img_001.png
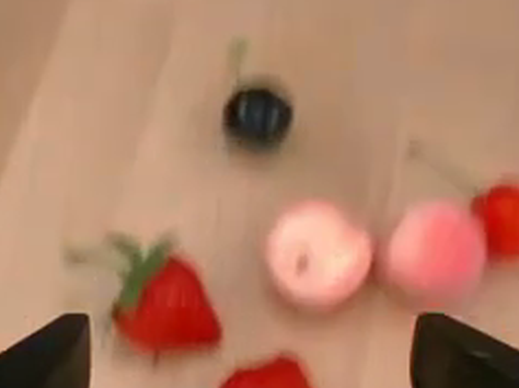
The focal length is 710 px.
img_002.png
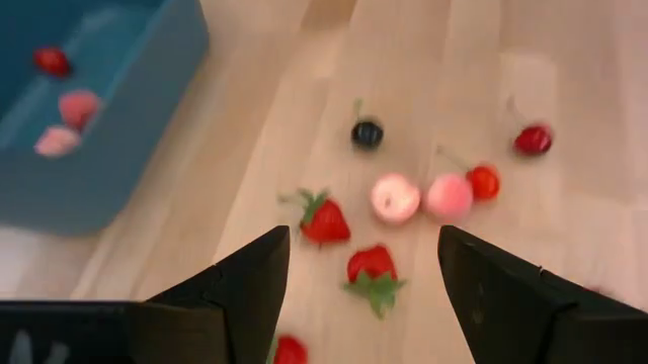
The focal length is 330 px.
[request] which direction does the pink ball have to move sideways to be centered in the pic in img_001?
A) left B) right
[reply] A)
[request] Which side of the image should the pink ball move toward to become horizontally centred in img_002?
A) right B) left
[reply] B)
